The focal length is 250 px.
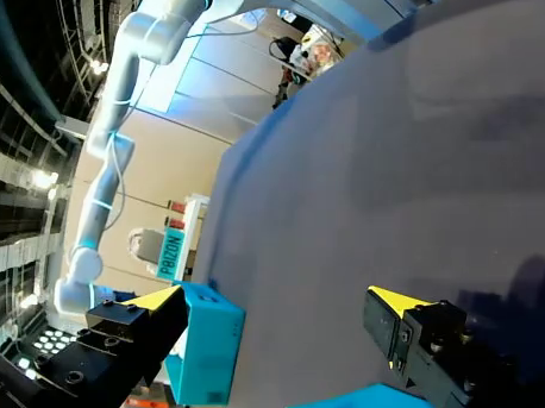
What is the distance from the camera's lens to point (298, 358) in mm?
385

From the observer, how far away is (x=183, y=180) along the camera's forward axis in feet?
7.684

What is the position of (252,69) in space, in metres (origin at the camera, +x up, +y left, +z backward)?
(1.567, 0.235, -2.638)

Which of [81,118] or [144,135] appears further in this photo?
[81,118]

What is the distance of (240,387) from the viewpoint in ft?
1.649

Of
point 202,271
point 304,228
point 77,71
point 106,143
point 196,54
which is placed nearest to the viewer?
point 304,228

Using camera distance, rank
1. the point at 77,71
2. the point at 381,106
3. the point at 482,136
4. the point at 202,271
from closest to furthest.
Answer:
the point at 482,136 → the point at 381,106 → the point at 202,271 → the point at 77,71

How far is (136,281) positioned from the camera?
2.283 meters

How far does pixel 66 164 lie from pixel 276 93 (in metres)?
4.662

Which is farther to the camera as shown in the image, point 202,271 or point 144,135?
point 144,135

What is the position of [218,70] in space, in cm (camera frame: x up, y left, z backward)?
(146.9, 60.6, -246.2)

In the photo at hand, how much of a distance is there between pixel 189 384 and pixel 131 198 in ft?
6.860

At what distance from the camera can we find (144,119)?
6.857ft

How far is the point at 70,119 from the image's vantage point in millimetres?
3750

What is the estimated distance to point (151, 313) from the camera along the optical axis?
0.076 metres

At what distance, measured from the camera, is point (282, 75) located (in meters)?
2.817

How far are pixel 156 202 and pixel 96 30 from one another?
164.43 inches

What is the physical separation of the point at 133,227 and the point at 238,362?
2102 mm

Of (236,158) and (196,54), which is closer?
(236,158)

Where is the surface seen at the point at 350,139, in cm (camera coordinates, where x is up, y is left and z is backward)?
(11.9, -14.5, -44.1)

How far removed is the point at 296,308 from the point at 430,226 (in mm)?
280

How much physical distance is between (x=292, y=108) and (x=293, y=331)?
0.593 meters

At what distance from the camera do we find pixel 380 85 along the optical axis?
40.0 cm
